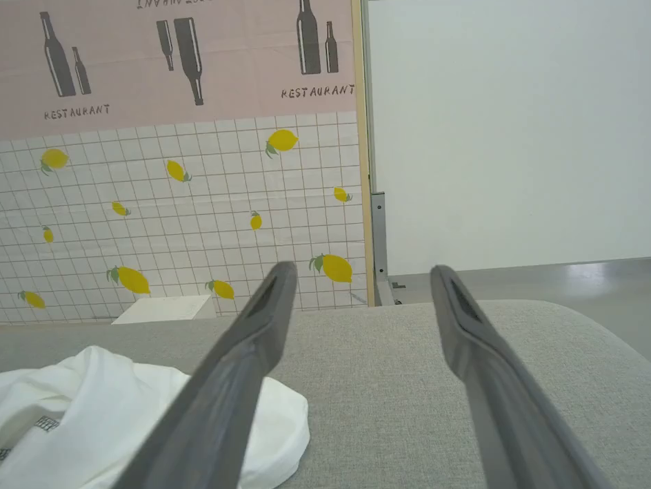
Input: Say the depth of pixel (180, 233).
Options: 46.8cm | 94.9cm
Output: 94.9cm
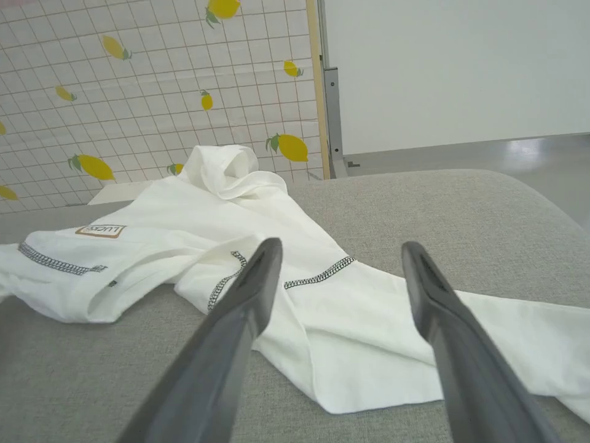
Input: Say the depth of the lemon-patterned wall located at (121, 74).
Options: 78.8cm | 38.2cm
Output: 78.8cm
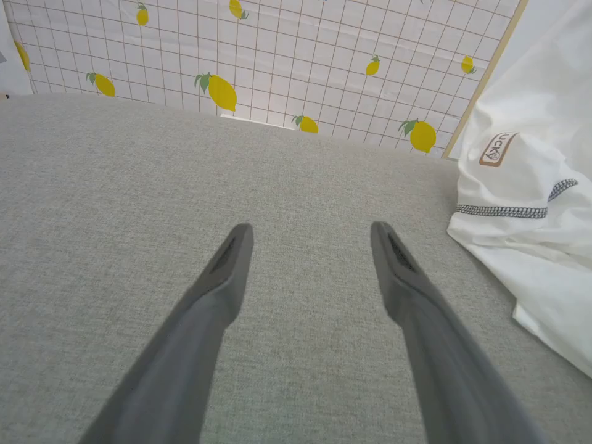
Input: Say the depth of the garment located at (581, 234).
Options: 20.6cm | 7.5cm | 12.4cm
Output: 20.6cm
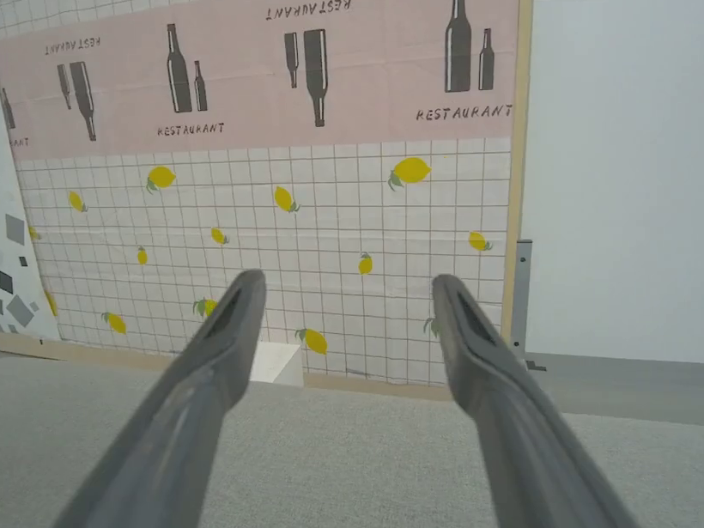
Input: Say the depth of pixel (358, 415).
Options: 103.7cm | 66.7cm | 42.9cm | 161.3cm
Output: 42.9cm
